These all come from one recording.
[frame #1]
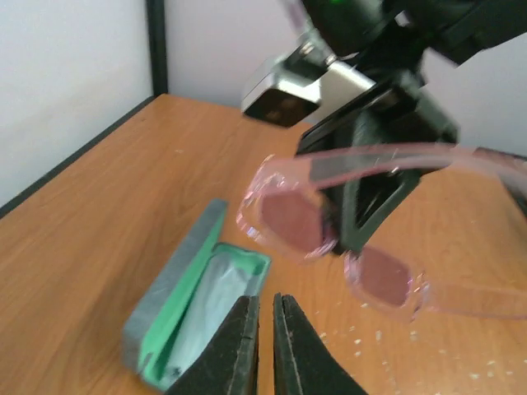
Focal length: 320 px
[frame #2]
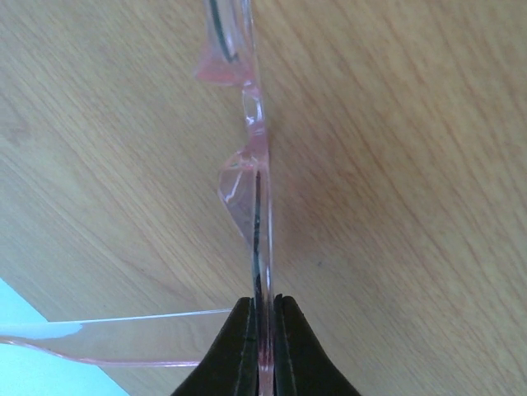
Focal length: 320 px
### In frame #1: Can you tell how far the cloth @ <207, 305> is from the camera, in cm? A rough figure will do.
Approx. 31 cm.

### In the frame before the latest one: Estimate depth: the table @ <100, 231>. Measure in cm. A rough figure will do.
Approx. 38 cm.

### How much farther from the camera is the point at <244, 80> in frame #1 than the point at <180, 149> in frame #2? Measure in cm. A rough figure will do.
60 cm.

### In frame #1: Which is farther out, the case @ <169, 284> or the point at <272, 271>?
The point at <272, 271>.

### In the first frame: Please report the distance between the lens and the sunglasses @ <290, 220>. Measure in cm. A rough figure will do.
Approx. 18 cm.

